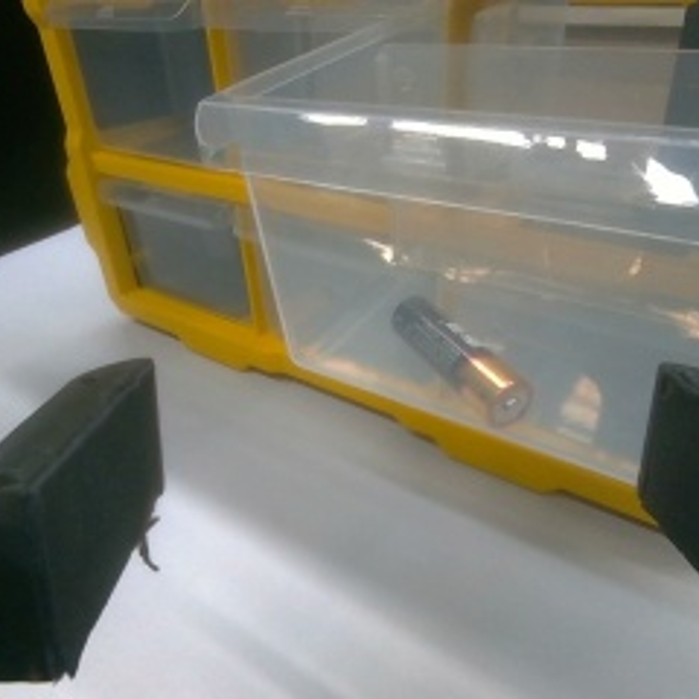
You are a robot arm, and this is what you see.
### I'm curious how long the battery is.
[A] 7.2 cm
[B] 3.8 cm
B

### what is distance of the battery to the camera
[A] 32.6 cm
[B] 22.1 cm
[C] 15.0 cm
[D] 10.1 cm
C

